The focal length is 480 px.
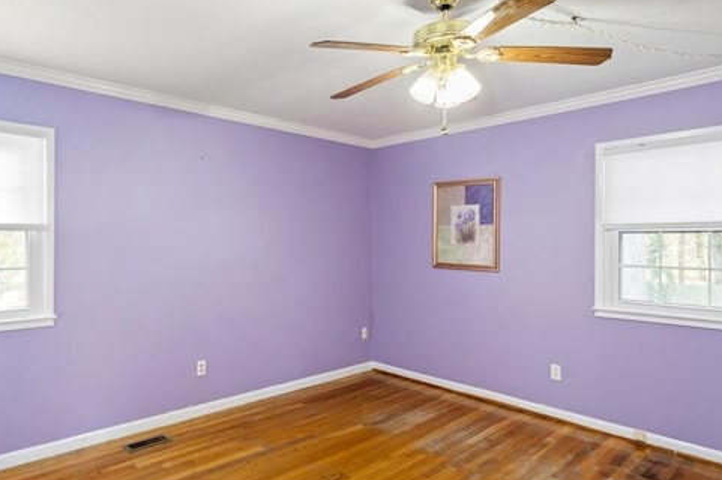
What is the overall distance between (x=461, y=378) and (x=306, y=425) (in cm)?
157

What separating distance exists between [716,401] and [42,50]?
4.59 meters

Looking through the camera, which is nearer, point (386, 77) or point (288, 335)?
point (386, 77)

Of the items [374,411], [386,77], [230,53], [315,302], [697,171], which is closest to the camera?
[386,77]

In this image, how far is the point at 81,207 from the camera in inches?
122

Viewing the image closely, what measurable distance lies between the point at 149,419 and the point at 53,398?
691 mm

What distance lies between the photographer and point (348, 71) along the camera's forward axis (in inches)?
119

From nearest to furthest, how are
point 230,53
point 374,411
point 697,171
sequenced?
point 230,53 → point 697,171 → point 374,411

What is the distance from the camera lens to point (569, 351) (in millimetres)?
3803

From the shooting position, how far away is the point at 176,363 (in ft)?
11.8

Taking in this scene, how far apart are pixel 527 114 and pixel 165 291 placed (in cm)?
320

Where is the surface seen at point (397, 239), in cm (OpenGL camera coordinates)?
(36, 1, -500)

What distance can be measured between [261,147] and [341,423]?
2402 mm

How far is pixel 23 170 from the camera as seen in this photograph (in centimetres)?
289

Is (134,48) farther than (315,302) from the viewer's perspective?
No

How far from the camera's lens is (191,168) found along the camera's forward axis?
3704mm

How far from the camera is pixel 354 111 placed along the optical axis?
397cm

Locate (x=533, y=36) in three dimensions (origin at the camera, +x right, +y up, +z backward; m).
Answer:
(0.89, 1.05, -2.55)

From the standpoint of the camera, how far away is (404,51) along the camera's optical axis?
6.58 feet

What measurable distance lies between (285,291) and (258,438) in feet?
4.59

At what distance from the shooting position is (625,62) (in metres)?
2.99

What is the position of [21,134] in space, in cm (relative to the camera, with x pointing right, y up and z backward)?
(-212, 66, -285)

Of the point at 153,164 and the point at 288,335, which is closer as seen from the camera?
the point at 153,164
